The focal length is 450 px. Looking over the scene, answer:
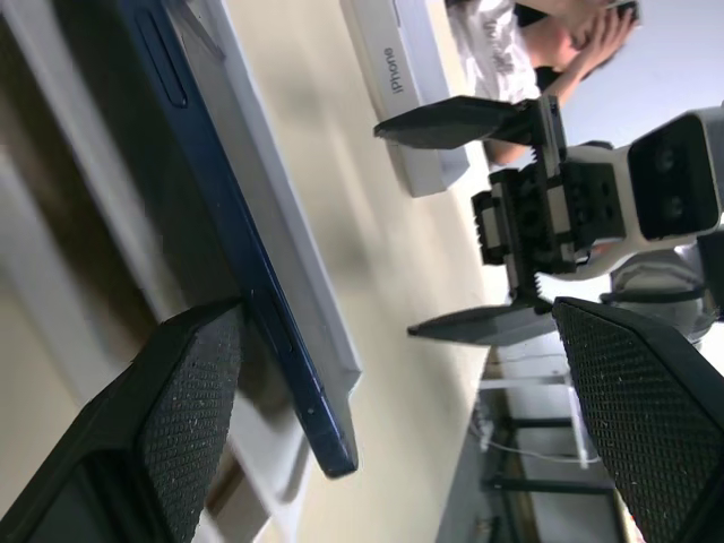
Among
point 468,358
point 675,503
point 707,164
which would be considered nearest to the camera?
point 675,503

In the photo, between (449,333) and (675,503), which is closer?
(675,503)

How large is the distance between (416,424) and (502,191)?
0.515 ft

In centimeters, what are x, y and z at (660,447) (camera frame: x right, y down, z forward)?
(4.4, 2.6, 6.5)

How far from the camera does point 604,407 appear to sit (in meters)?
0.080

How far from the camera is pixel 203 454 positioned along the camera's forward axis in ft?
0.242

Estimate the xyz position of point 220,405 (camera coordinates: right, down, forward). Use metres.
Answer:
(-0.027, 0.025, 0.083)

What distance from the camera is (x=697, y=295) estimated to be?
0.261 metres

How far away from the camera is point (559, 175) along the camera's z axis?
186mm

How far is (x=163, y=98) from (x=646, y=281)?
0.288 meters

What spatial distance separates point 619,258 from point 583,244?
0.022 meters

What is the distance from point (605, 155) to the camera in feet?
0.614

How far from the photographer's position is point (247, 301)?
0.316 ft

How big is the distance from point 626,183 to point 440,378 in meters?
0.195

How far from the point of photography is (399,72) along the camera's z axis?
1.040 ft

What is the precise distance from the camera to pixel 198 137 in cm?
9.0

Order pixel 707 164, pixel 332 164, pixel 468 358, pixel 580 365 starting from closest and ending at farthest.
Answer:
1. pixel 580 365
2. pixel 707 164
3. pixel 332 164
4. pixel 468 358

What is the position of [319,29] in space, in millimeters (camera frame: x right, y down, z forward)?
(-27, -152, 276)

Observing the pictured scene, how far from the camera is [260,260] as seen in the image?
95 millimetres

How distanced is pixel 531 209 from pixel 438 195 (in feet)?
0.668

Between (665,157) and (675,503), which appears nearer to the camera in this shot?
(675,503)

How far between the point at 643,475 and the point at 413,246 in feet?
0.882

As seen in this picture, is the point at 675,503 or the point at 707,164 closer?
the point at 675,503
